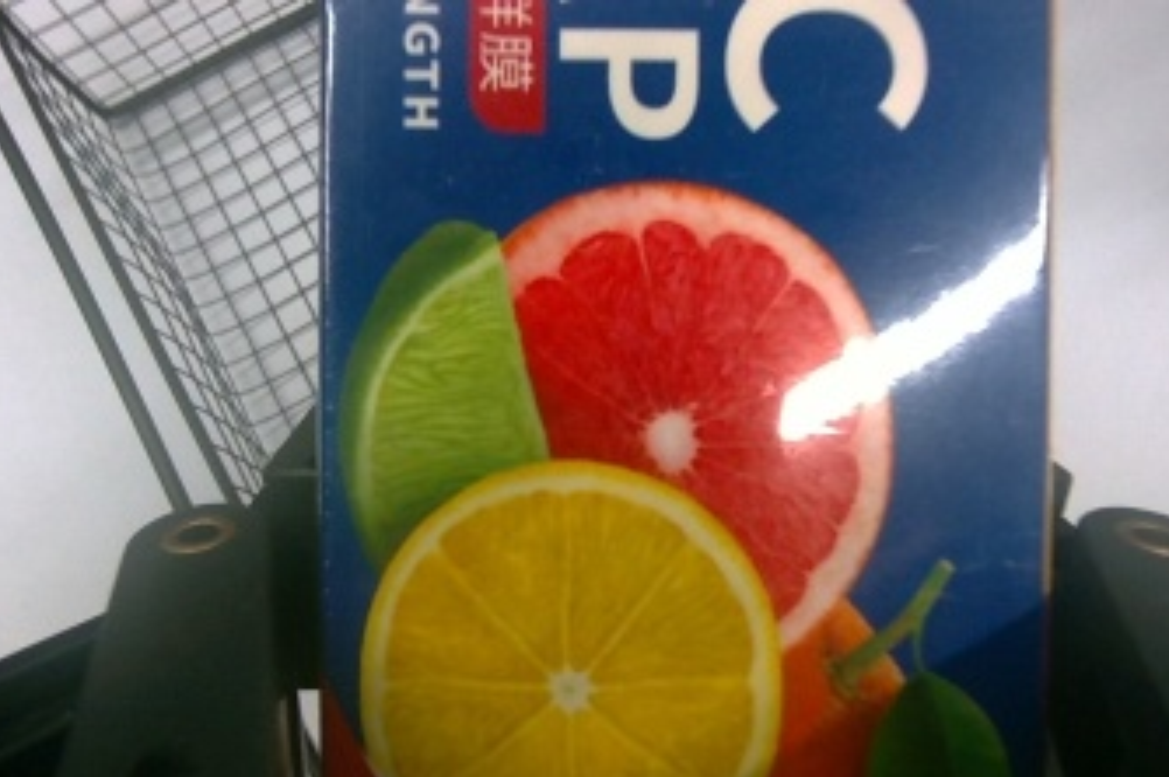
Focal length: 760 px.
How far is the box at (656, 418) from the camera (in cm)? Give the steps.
Physical span ≈ 6.7 cm
Opposite edges: (323, 418), (1044, 418)
Apparent span = 1044 - 323 = 721 px
Distance from the camera = focal length * physical span / apparent span = 760 * 6.7 / 721 = 7.1 cm
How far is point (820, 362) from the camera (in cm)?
6.9
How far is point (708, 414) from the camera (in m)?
0.069
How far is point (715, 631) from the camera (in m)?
0.068
